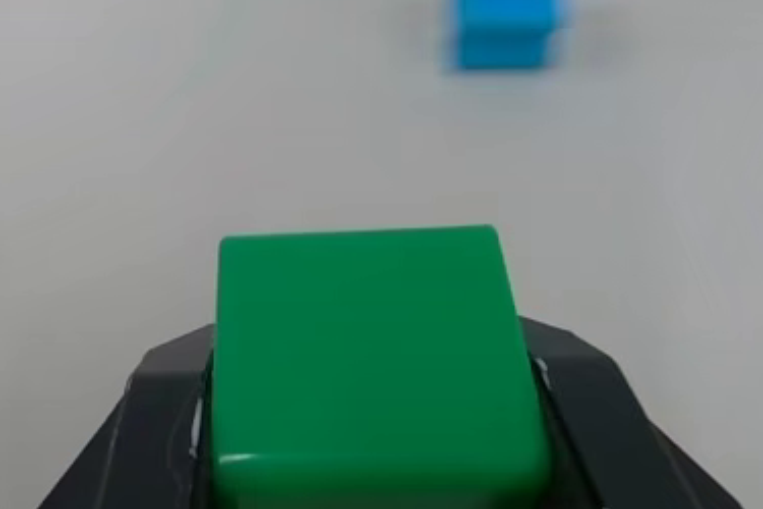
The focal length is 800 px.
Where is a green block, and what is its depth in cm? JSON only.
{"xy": [381, 457], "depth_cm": 6.7}
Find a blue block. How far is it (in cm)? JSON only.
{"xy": [507, 15], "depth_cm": 22.8}
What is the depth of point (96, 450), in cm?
6.6
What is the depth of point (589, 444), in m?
0.064
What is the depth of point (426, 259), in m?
0.079
